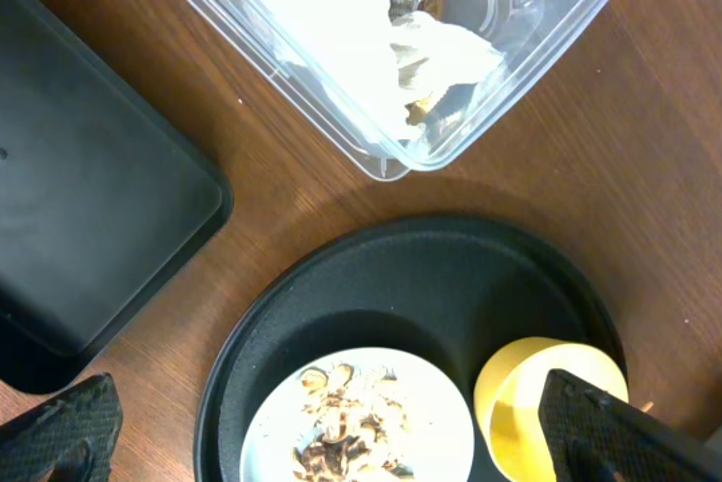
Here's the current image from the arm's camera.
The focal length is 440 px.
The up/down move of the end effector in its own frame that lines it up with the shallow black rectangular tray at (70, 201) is 1.2 in down.
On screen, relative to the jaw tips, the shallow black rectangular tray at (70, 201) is higher.
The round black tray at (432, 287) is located 10.4 in from the end effector's fingertips.
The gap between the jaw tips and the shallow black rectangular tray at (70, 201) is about 10.7 in.
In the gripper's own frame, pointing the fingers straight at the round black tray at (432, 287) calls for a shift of 3.1 in right and 4.4 in down.
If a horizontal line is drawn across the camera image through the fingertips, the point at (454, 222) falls above it.
